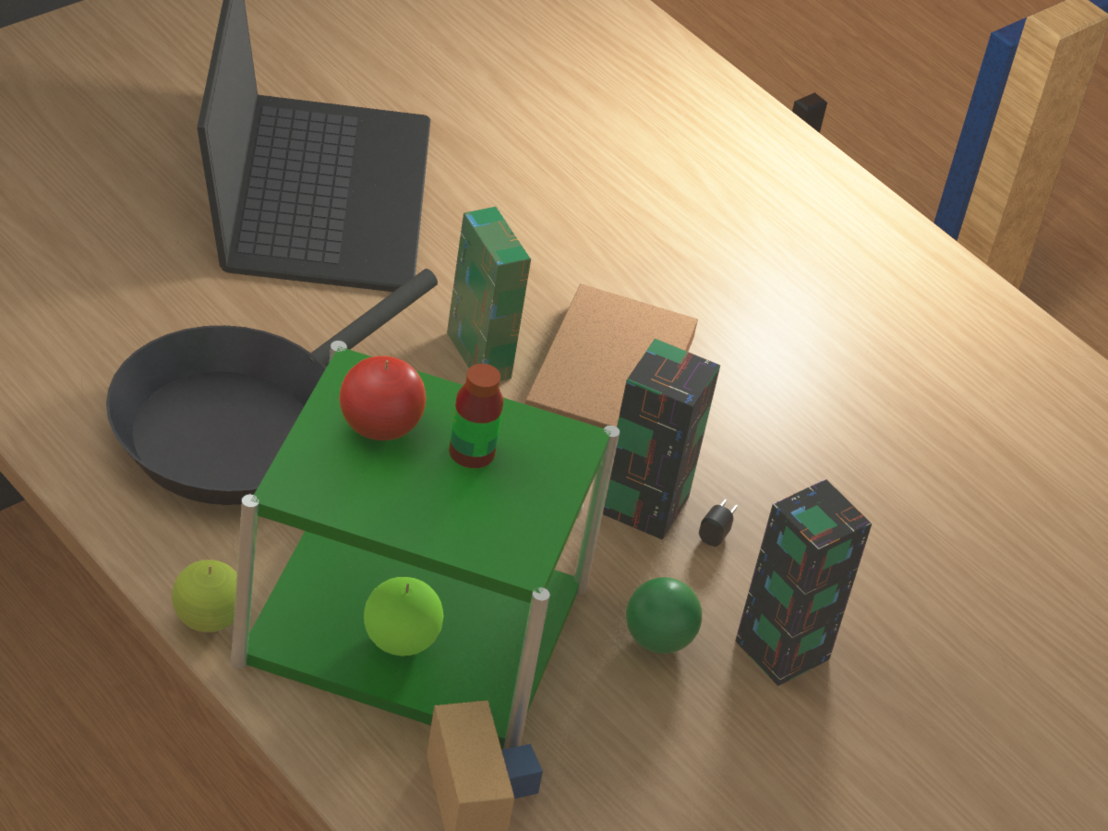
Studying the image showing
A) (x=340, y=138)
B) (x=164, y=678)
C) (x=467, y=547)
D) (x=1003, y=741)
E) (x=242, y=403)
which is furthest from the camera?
(x=164, y=678)

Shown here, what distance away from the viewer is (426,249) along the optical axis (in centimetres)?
291.5

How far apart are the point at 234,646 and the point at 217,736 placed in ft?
3.383

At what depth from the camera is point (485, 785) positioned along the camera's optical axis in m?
2.294

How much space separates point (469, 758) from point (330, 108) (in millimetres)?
1015

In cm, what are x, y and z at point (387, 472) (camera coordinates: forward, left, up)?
(234.9, 15.0, -5.1)

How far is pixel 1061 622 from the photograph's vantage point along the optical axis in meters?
2.631

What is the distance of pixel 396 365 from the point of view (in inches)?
92.44

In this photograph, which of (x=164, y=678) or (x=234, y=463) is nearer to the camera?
(x=234, y=463)

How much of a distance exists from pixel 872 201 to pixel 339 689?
3.302 ft

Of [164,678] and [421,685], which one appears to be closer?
[421,685]

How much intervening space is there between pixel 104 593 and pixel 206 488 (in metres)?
1.085

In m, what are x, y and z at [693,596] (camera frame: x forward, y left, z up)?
(2.502, -0.134, -0.174)

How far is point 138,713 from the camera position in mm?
3440

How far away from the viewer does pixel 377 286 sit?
2.850m

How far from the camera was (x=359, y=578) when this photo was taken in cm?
252.8

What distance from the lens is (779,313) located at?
2917mm

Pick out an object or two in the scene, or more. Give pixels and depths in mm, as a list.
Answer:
- box (469, 768): 2305 mm
- ball (664, 615): 2480 mm
